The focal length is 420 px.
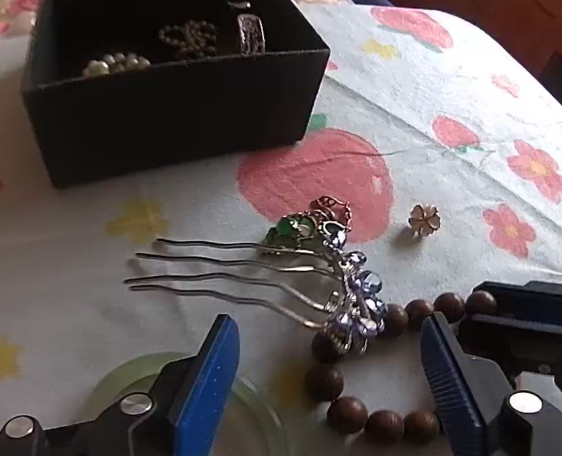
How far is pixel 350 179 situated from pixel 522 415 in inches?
5.96

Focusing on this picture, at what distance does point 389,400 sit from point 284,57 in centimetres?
14.1

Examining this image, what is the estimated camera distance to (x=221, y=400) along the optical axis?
9.9cm

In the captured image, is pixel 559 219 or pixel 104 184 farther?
pixel 559 219

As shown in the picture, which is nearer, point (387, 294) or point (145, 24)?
point (387, 294)

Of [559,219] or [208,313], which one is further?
[559,219]

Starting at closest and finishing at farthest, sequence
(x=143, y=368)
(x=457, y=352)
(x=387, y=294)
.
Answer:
(x=457, y=352)
(x=143, y=368)
(x=387, y=294)

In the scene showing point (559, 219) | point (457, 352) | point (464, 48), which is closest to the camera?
point (457, 352)

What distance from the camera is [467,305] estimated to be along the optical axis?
157 mm

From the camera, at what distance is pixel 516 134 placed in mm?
261

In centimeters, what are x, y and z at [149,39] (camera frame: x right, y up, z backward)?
(-8.7, 11.8, -23.9)

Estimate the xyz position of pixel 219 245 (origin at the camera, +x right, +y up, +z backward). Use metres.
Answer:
(-0.025, -0.007, -0.171)

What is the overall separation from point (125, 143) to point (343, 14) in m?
0.234

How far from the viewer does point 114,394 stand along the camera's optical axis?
0.422 feet

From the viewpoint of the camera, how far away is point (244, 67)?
15.7cm

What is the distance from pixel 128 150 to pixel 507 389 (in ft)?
0.535

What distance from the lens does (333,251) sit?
0.165 m

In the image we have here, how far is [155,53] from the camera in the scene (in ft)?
0.777

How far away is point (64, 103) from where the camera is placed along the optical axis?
136 millimetres

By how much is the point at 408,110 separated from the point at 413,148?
3.5cm

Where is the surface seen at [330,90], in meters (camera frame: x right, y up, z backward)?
(0.029, 0.084, -0.245)

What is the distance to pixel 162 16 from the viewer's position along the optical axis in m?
0.235

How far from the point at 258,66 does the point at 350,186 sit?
7.5cm
